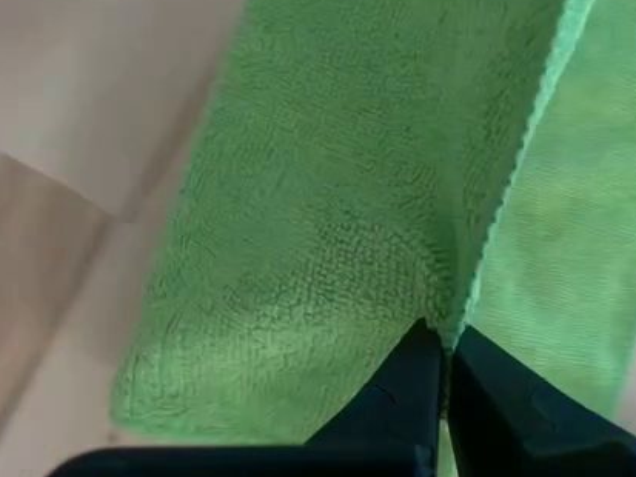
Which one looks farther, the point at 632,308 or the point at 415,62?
the point at 632,308

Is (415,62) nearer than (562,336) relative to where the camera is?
Yes

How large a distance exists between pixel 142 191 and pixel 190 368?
0.196 feet

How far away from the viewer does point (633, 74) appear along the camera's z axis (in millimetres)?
171

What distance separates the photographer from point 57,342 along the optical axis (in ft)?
0.577

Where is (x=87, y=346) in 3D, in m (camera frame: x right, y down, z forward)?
(-0.076, 0.036, 0.176)

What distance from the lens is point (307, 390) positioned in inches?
6.44

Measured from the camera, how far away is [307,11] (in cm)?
16.5

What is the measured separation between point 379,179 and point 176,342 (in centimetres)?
8.5

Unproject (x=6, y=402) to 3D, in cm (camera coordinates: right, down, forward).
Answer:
(-10.1, 5.4, 17.7)

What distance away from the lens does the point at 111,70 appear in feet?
0.551

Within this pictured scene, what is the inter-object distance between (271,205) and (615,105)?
13.0cm

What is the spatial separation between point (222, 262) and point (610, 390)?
160 millimetres

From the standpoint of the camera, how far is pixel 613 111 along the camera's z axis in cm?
17.3

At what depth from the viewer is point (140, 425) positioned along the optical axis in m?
0.174

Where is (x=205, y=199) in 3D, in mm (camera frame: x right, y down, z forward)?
(-36, -13, 170)

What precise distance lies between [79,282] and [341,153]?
95mm

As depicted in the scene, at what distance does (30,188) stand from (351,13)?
116 mm

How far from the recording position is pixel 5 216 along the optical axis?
171 millimetres

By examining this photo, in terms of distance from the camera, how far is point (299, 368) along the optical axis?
163mm
